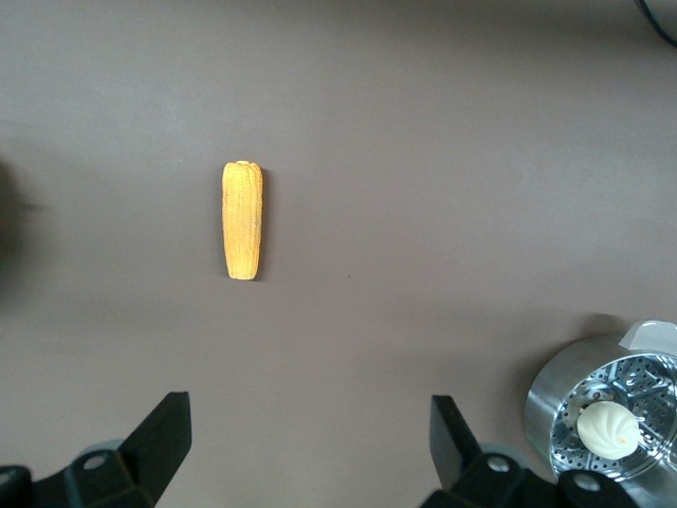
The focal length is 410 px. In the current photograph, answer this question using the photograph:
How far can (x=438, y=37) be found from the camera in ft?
1.752

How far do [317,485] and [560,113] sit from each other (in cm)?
63.9

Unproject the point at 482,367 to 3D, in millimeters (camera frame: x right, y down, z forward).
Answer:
(207, 164, 596)

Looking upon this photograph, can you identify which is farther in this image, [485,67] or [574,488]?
[485,67]

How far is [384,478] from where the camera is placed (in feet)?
2.033

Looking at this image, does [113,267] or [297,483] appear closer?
[113,267]

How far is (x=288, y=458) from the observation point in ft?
2.018

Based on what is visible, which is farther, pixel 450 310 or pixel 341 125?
pixel 450 310

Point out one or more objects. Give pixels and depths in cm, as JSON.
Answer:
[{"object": "bun", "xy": [610, 427], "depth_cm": 56.8}]

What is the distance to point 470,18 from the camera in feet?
1.741

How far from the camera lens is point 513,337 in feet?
1.935

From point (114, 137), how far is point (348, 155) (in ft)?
1.043

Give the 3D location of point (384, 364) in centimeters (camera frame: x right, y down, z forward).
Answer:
(6.3, 15.8, 59.5)

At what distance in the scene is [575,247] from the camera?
0.572 metres

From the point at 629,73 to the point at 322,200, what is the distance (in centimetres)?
44.4

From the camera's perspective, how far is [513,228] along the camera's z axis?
0.568 metres

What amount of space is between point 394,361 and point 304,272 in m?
0.184

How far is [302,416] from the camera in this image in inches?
23.85
